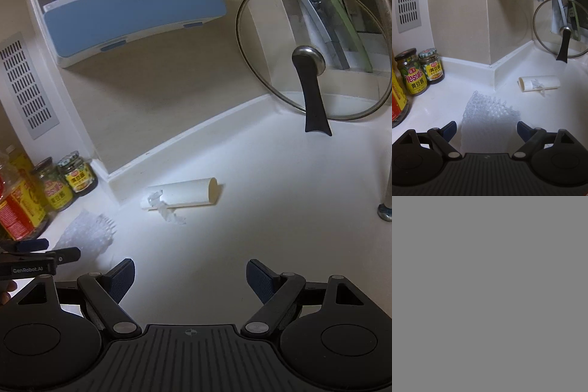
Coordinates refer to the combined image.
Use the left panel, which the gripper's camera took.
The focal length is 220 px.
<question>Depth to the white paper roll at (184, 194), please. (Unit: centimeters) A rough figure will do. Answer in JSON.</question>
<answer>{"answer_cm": 31}</answer>
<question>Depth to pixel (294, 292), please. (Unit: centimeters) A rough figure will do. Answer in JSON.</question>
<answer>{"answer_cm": 7}</answer>
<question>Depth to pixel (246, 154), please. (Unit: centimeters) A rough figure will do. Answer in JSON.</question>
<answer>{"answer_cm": 41}</answer>
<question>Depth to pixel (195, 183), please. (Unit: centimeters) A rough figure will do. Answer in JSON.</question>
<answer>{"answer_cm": 32}</answer>
